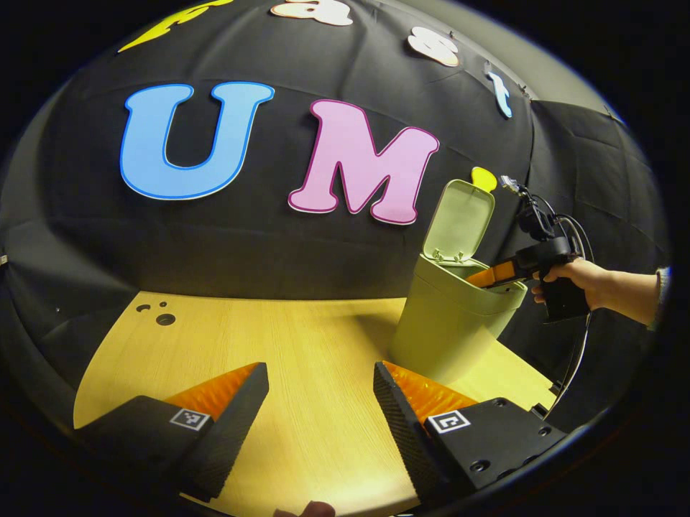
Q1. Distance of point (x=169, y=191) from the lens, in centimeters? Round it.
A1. 37

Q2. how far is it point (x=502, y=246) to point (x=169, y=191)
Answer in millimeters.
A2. 1225

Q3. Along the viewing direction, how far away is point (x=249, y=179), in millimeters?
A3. 437

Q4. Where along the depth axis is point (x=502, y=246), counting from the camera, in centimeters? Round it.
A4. 88

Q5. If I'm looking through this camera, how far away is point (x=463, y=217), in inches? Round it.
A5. 19

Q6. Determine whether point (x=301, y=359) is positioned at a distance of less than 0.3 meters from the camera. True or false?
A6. false

